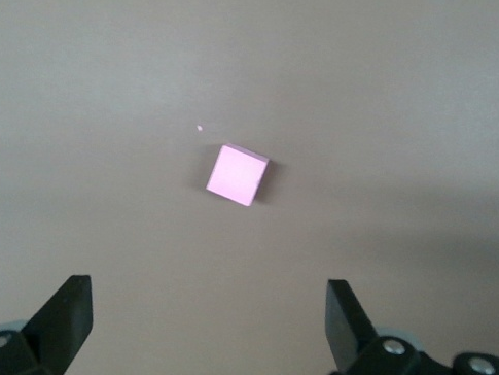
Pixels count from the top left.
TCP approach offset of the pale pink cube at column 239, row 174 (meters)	0.357
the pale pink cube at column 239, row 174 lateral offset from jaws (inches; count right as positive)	+0.6
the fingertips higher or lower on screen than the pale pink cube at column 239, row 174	lower
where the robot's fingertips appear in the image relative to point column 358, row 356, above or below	above
